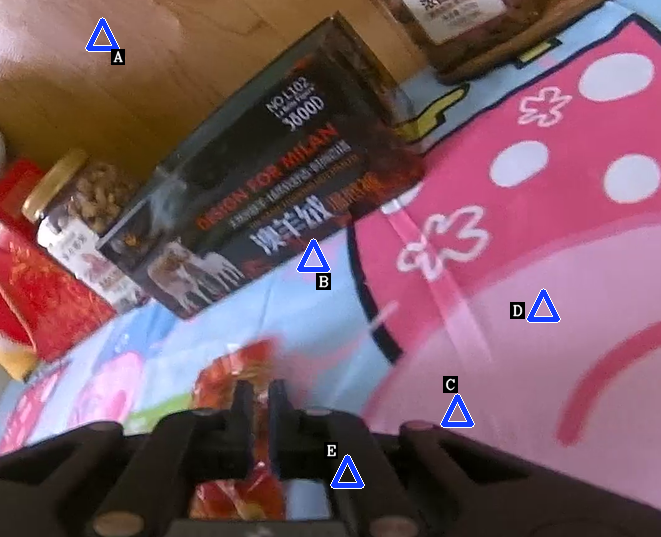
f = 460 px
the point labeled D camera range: 13.3 cm
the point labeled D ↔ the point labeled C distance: 4.1 cm
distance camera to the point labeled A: 37.7 cm
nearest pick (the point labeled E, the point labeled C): The point labeled E
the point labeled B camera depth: 25.2 cm
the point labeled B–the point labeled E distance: 18.5 cm
